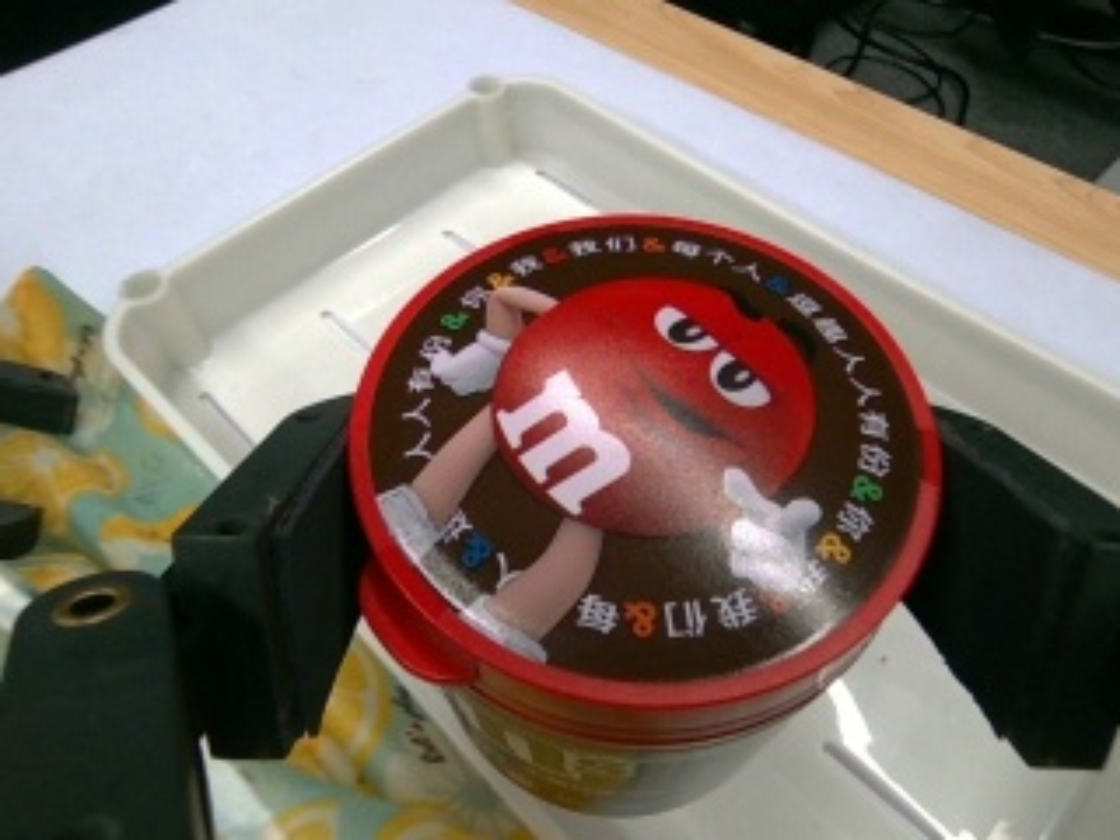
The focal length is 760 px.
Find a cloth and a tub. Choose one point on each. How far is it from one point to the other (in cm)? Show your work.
Cloth: pixel (43, 446), depth ≈ 23.4 cm
Tub: pixel (645, 474), depth ≈ 8.1 cm
Gap in the image plane ≈ 16.9 cm
Depth gap = 23.4 − 8.1 = 15.3 cm
Distance = √(gap in the image plane² + depth gap²) = √(16.9² + 15.3²) = 22.8 cm
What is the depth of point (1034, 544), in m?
0.074
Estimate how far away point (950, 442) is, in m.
0.086
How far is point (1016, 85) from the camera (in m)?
1.585
